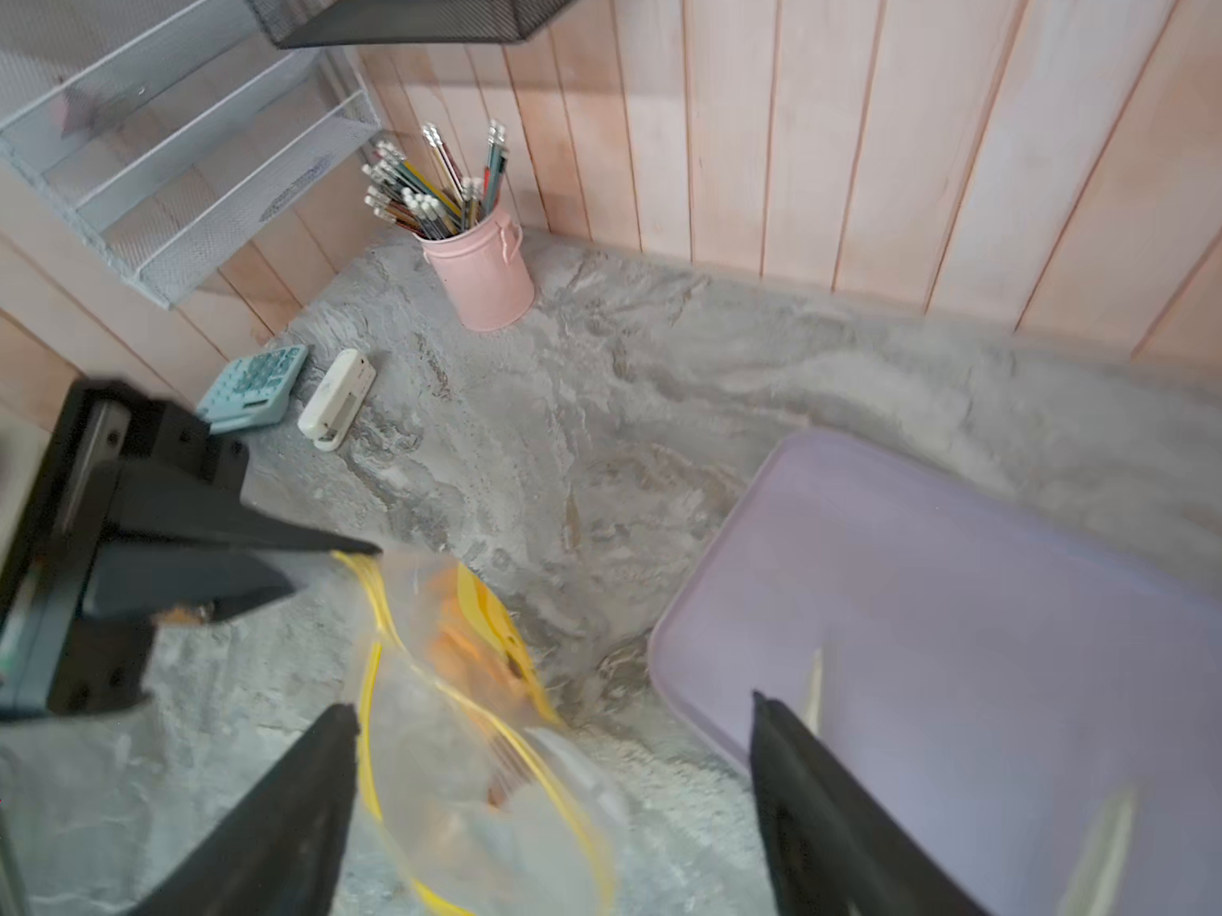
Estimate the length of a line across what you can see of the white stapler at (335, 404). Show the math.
Real size ≈ 10.4 cm
Opposite edges: (313, 441), (365, 356)
Apparent size = sqrt((365 - 313)^2 + (441 - 356)^2) = 100 px
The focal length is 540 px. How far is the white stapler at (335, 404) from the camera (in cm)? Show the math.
Depth = focal length * real size / apparent size = 540 * 10.4 / 100 = 56.2 cm
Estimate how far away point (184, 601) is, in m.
0.17
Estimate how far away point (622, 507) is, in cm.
43.3
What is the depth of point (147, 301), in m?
0.65
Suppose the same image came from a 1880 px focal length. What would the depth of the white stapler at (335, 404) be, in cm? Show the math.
Depth = focal length * real size / apparent size = 1880 * 10.4 / 100 = 195.5 cm
